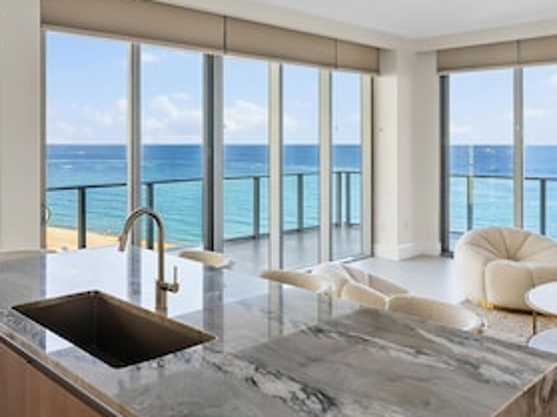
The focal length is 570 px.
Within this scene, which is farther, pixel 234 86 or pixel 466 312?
pixel 234 86

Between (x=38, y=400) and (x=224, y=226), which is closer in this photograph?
(x=38, y=400)

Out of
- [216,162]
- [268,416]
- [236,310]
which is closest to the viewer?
[268,416]

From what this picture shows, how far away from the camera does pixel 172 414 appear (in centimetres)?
118

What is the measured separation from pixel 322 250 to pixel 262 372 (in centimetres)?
535

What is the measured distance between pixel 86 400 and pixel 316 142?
535 cm

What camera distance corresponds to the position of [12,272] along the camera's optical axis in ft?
7.40

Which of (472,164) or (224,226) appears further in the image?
(472,164)

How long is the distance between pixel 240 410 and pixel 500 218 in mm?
6537

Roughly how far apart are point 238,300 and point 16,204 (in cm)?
208

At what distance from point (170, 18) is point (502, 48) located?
399cm

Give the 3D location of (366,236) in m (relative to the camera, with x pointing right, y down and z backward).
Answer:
(0.97, 0.30, -7.34)

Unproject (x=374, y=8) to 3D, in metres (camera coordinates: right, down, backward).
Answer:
(0.86, -1.89, -5.51)

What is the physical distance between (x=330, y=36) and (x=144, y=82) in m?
2.48

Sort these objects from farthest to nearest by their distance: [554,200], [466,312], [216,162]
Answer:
1. [554,200]
2. [216,162]
3. [466,312]

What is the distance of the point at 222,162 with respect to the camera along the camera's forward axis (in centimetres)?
500

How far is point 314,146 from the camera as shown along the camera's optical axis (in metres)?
6.49

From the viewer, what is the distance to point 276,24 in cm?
532

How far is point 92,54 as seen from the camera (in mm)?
4114

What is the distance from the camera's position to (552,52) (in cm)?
639

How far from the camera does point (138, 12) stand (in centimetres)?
407

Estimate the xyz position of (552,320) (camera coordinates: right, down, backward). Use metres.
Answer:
(2.00, 0.81, -5.08)

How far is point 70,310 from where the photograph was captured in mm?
2055
